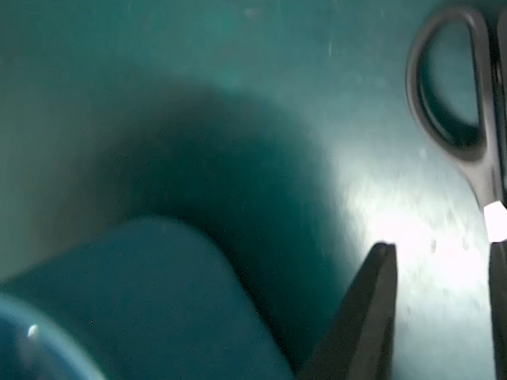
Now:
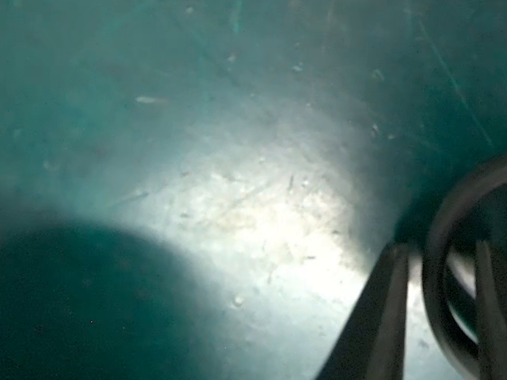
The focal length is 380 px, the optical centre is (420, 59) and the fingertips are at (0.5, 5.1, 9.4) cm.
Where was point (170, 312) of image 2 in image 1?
[273, 140]
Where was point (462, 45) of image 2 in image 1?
out of view
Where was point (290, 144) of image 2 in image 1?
[328, 27]
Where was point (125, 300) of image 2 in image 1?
[247, 134]
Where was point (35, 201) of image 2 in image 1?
[200, 78]
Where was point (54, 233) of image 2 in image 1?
[213, 96]
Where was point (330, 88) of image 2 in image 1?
out of view
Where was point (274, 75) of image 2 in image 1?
out of view
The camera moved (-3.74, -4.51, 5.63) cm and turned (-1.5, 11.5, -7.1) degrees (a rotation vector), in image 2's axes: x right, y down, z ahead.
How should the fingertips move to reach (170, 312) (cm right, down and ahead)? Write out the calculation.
In image 1: (273, 140)
Lens distortion: small
Corrected for the turn = (273, 140) rotated by (1.5, -11.5, 7.1) degrees = (168, 112)
Shift in y = 112 − 312 = -200 px
Pixels from centre = 112 − 59 = 53 px
Depth = (focal length × move down − pixels from centre × move ahead) / shift = (380 × (-4.51) − 53 × 5.63) / (-200) = (-1713.8 − 298.39) / (-200) = -2012.19 / (-200) = 10.1 cm
Right of the camera ≈ -6.7 cm
Down from the camera ≈ 6.3 cm
Offset = (right, down, depth) − fingertips = (-6.7, 6.3, 10.1) − (0.5, 5.1, 9.4) = (-7.2, 1.2, 0.7) cm
Between the fingers? no
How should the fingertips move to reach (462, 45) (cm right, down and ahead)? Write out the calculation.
In image 1: out of view, so can't triangulate
Depth ≈ 9.4 cm
Right of the camera = (x − centre x) × depth / focal length = (462 − 420) × 9.4 / 380 = 1.0 cm
Down from the camera = (y − centre y) × depth / focal length = (45 − 59) × 9.4 / 380 = -0.3 cm
Offset = (right, down, depth) − fingertips = (1.0, -0.3, 9.4) − (0.5, 5.1, 9.4) = (0.5, -5.4, 0.0) cm
Between the fingers? no
